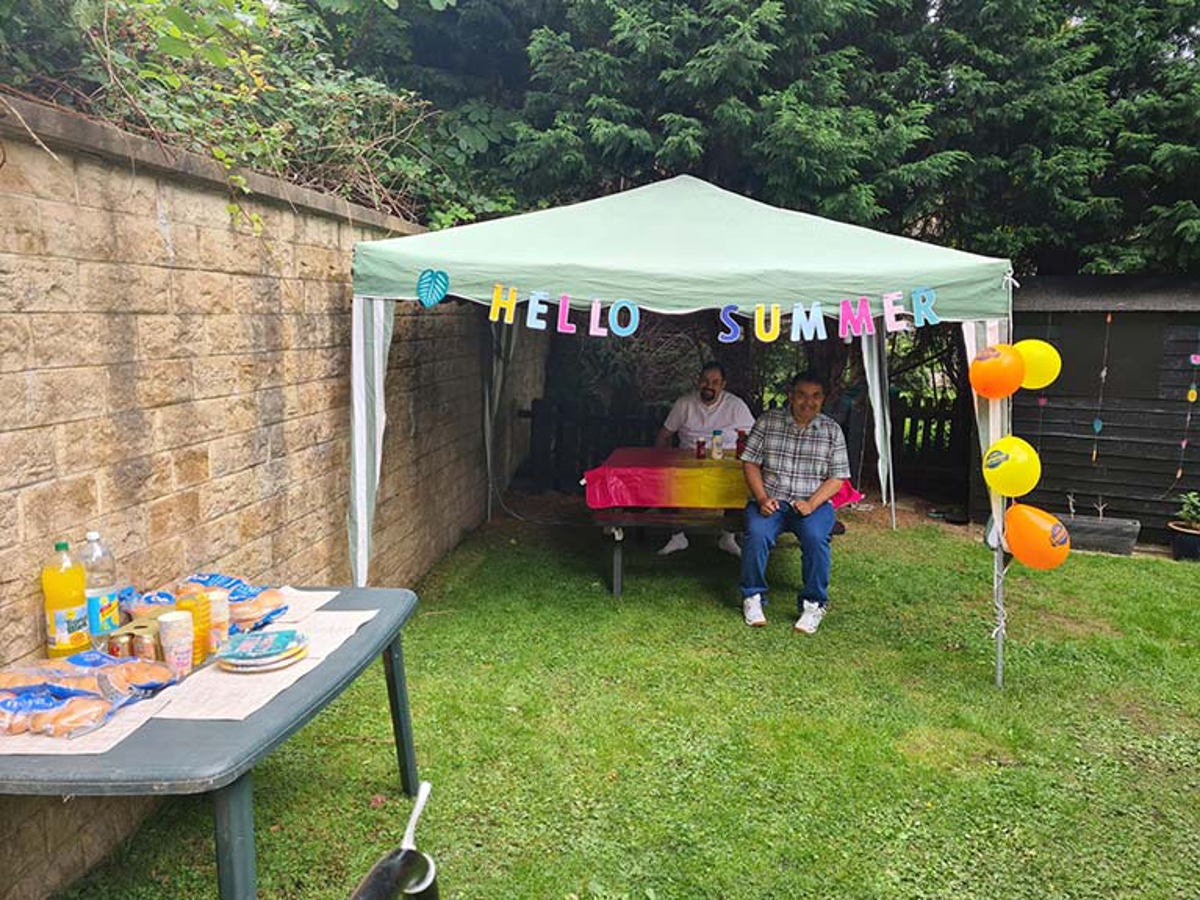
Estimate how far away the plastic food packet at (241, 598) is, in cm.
235.5
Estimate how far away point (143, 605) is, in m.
2.237
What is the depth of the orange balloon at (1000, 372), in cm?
349.2
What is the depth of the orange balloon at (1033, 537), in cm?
341.6
